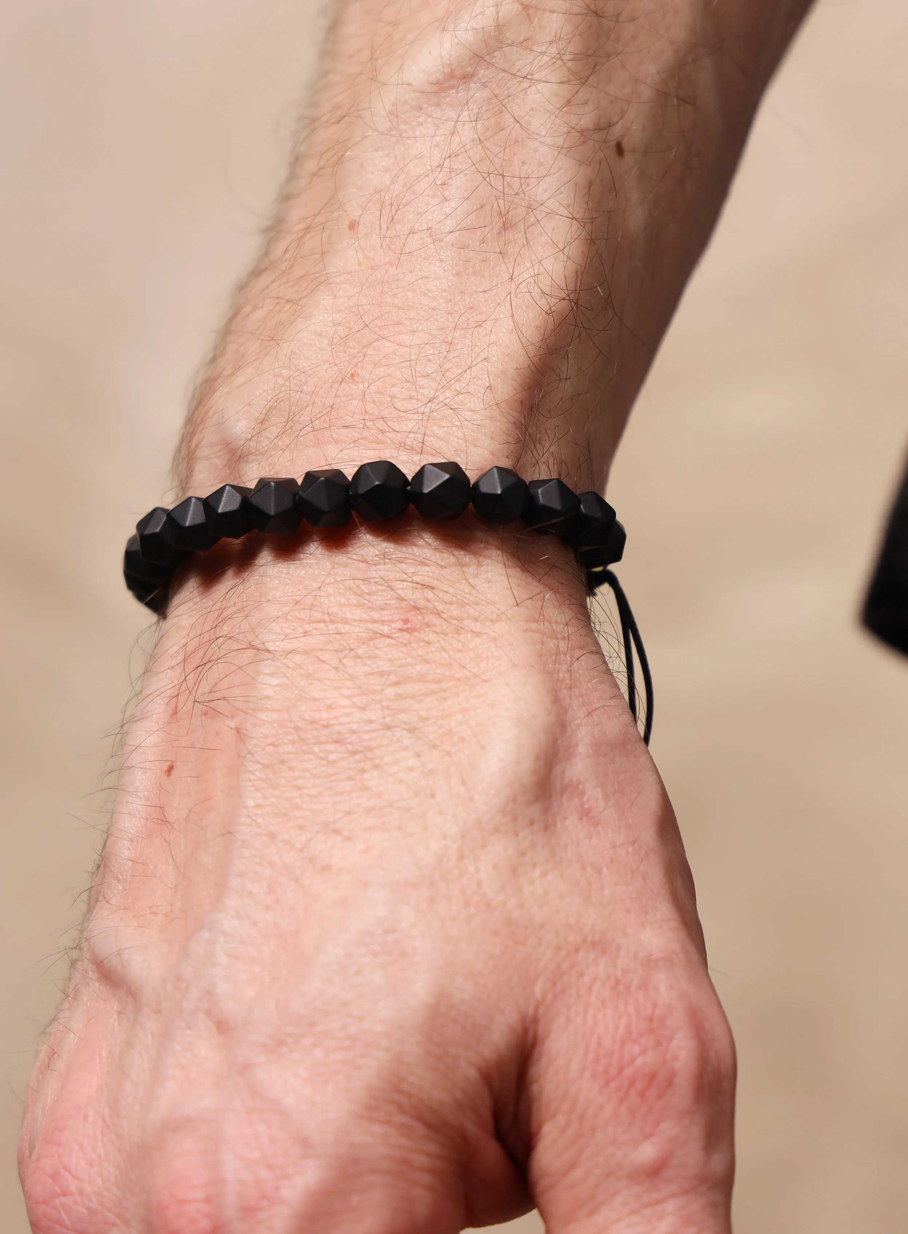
Q1. How far from the camera would you say the beaded bracelet is, in inches? Number only.
A1. 8.5

Q2. Depth to the black cord, please. In inches, please. Number only.
A2. 9.8

Q3. how long is the beaded bracelet
In inches, please. Number only.
A3. 2.5

